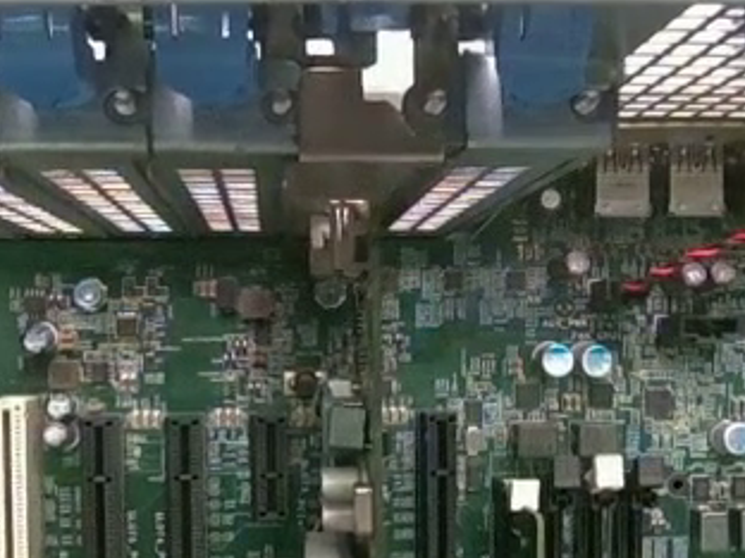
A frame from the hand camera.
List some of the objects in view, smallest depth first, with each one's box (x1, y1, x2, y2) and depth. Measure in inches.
- blue plastic clip: [153, 5, 258, 110]; 4.4 in
- blue plastic clip: [492, 5, 592, 117]; 4.4 in
- black PCI slot: [248, 415, 289, 522]; 9.0 in
- blue silver capacitor: [578, 343, 616, 379]; 9.1 in

